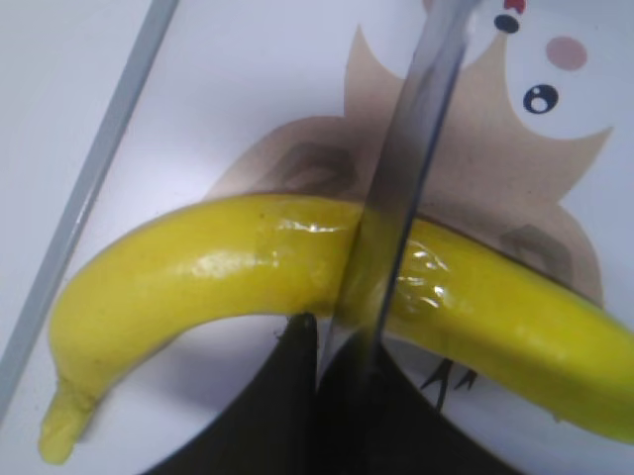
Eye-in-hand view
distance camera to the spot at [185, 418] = 16.2 centimetres.
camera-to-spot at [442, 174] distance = 16.3 centimetres.
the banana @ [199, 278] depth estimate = 13.1 centimetres.
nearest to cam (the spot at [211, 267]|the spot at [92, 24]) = The spot at [211, 267].
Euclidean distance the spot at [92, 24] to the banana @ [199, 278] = 9.8 centimetres.
